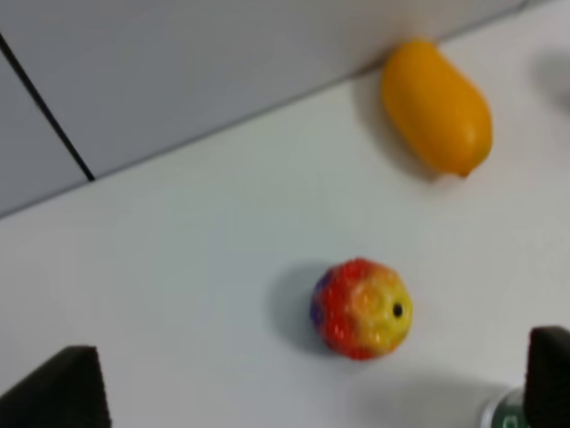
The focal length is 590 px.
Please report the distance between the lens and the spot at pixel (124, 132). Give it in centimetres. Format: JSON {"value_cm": 41.0}
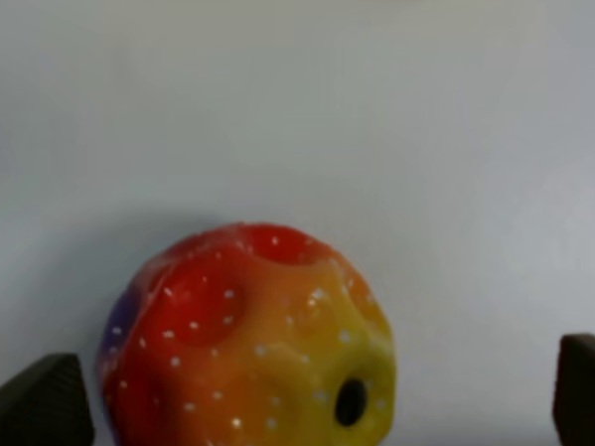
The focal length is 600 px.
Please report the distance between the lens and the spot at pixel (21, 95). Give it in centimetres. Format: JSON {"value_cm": 15.1}
